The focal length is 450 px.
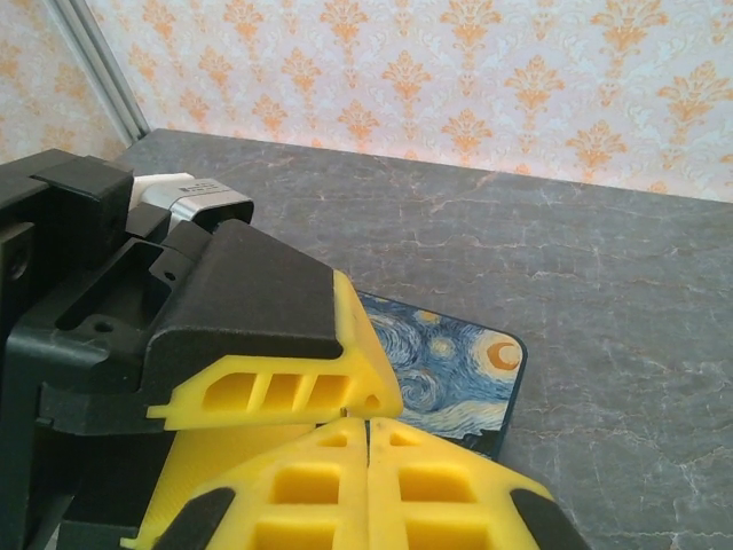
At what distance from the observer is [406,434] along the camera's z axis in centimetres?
8.3

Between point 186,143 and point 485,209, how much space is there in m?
0.469

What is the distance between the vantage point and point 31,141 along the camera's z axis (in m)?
0.636

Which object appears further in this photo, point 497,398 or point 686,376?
point 686,376

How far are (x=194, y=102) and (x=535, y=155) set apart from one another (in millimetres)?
507

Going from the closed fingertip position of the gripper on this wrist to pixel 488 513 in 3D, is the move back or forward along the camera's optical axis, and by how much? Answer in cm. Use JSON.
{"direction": "back", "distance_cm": 3.4}

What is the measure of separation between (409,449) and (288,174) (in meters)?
0.542

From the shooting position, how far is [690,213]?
44.0cm

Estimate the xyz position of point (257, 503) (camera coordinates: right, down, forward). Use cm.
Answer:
(-1.6, 3.2, 6.2)

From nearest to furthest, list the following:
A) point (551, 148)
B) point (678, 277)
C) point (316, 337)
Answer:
point (316, 337) < point (678, 277) < point (551, 148)

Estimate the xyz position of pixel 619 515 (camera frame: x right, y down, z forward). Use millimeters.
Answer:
(150, 147, 268)

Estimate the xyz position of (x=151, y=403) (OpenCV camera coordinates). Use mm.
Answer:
(-41, 25, 83)

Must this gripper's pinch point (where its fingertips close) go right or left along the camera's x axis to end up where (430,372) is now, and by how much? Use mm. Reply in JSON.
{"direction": "right", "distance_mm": 35}

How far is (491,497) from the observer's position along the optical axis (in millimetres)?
62

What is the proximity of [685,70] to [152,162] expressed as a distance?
0.657 meters

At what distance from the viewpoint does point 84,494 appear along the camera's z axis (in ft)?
0.332

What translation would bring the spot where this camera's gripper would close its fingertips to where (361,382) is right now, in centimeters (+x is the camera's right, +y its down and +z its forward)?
(-0.3, -0.9, 1.1)

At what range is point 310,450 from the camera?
76 mm

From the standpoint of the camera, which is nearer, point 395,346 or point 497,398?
point 497,398

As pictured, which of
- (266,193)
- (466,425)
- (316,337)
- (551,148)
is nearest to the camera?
(316,337)

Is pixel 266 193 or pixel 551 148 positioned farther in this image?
pixel 266 193

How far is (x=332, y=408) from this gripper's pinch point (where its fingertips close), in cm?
1.5

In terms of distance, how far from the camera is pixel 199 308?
8.5cm

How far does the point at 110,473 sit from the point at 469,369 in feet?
0.653

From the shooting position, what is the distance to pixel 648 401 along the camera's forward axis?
314mm

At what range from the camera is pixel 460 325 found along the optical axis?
0.944 feet
